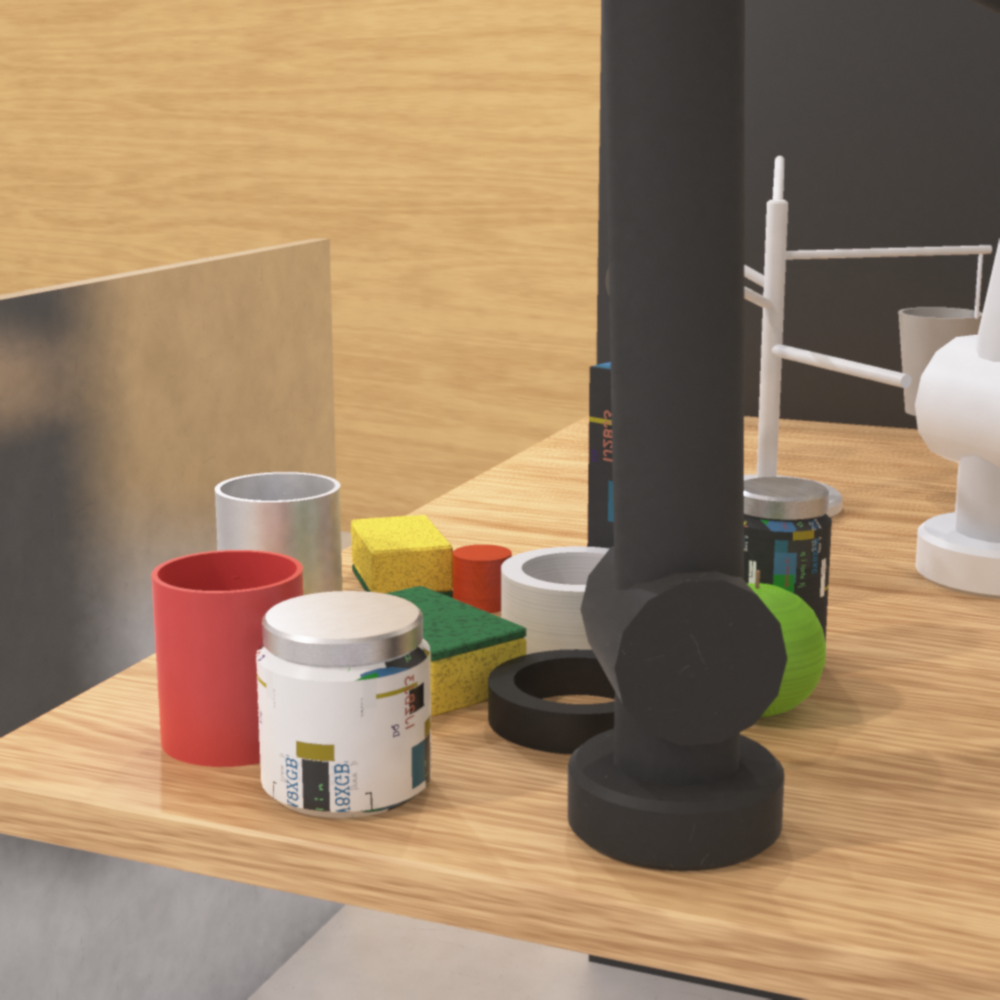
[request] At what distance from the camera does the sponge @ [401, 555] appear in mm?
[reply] 1158 mm
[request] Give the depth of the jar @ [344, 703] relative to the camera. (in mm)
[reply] 808 mm
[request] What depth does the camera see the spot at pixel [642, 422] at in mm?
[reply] 745 mm
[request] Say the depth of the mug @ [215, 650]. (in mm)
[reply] 874 mm
